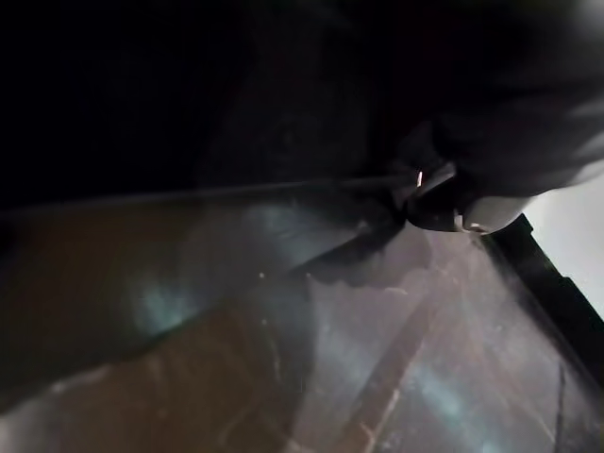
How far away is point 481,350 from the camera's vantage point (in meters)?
0.110

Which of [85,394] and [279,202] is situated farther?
[279,202]

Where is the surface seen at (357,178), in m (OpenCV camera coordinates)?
(0.014, -0.017, 0.083)

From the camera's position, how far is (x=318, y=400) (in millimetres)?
62

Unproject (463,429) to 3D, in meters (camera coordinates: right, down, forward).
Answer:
(0.047, 0.059, 0.088)

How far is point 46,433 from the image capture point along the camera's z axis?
0.097 ft

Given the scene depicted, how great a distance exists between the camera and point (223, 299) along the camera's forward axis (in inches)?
2.49

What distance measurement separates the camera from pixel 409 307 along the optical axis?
85mm

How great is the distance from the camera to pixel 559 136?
0.151 feet

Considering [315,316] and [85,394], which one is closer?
[85,394]

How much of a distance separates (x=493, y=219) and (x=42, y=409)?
8.4 centimetres

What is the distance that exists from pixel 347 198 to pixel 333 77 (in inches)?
1.27

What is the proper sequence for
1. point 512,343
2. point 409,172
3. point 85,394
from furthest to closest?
1. point 512,343
2. point 409,172
3. point 85,394

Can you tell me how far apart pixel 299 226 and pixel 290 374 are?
37 millimetres

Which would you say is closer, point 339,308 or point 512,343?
point 339,308

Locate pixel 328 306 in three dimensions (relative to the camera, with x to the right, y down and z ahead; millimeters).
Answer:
(5, 19, 79)

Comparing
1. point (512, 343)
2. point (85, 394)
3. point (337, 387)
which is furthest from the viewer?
point (512, 343)

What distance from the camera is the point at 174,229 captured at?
0.203 feet

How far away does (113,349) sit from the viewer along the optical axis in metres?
0.047

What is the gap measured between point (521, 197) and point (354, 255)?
0.150ft

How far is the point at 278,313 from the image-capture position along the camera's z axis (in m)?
0.071

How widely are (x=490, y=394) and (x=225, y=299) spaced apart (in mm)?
98

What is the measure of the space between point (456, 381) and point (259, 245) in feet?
0.228
